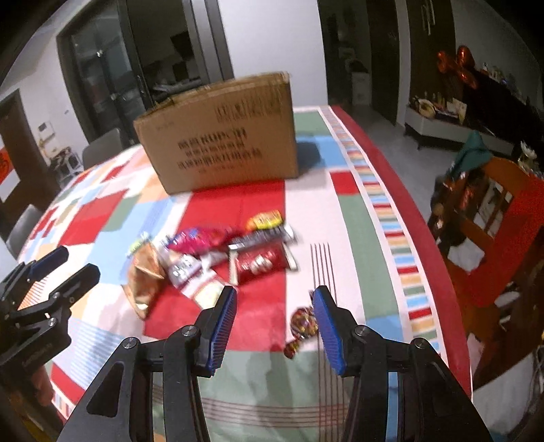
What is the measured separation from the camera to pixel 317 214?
25.9 cm

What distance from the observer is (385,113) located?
90.93 inches

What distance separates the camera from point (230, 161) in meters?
0.288

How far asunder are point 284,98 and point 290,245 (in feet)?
0.581

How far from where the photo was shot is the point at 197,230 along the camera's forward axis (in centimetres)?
22.5

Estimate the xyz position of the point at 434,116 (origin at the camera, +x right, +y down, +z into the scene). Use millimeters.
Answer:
(1586, -1172, 1379)

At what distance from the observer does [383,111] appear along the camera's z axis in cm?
236.8

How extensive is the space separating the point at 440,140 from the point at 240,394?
2692 mm

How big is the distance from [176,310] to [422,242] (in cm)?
28.8

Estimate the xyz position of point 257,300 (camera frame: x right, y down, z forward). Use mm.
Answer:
(-17, 64, 195)

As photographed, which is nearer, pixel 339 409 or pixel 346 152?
pixel 339 409

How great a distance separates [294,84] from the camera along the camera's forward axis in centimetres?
111.1

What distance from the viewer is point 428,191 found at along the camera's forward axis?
128.4 cm

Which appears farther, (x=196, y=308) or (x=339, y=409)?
(x=196, y=308)

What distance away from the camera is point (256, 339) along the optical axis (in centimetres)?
16.9

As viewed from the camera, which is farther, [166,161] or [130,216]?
[130,216]

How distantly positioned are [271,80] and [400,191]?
287mm
